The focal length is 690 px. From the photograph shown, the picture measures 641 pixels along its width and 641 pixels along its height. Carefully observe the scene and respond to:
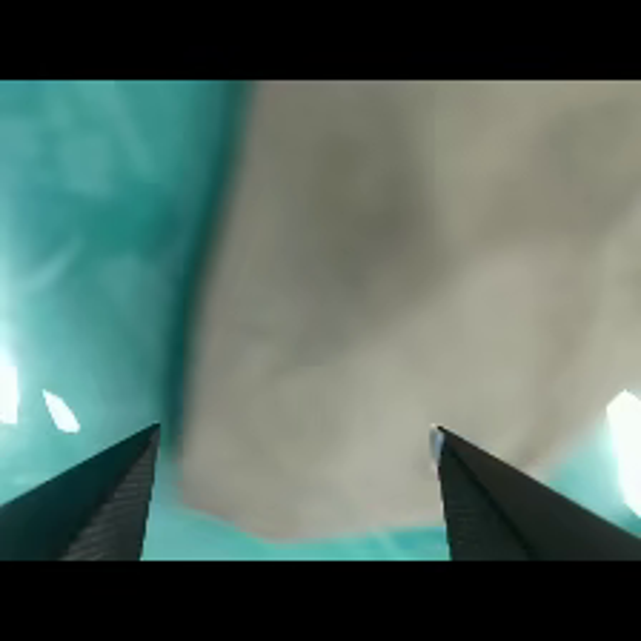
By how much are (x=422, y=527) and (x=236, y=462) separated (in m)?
0.12

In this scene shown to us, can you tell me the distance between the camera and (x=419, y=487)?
360 mm

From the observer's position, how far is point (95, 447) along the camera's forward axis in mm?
297

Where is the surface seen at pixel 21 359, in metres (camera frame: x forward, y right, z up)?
(0.274, -0.111, -0.011)

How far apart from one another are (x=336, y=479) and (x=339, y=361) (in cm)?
6.3

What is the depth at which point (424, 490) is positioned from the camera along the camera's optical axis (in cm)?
36.2

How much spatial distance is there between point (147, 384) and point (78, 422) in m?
0.03

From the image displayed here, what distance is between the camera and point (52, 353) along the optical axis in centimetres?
27.8

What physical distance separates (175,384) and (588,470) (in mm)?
251

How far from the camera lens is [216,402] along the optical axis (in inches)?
11.99

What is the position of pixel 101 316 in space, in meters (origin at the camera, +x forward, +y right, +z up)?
(0.279, -0.080, 0.006)

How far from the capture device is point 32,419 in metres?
0.28

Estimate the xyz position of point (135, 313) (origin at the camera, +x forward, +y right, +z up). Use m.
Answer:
(0.282, -0.067, 0.008)

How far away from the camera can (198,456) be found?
0.31 m

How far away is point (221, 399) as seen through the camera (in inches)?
12.00

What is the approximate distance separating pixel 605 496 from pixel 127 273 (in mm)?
313

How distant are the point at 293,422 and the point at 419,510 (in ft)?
0.32

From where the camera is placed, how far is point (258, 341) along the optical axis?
30.1cm
